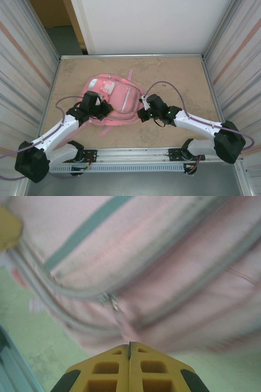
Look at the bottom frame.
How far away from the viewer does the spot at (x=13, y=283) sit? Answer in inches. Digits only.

13.2

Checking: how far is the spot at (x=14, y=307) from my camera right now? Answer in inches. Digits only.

12.4

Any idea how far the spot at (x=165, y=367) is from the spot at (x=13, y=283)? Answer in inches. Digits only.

14.8

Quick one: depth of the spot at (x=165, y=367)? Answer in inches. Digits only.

2.7

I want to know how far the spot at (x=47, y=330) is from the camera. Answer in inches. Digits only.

10.5

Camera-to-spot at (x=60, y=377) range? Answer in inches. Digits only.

9.2

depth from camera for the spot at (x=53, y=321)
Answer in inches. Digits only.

10.4

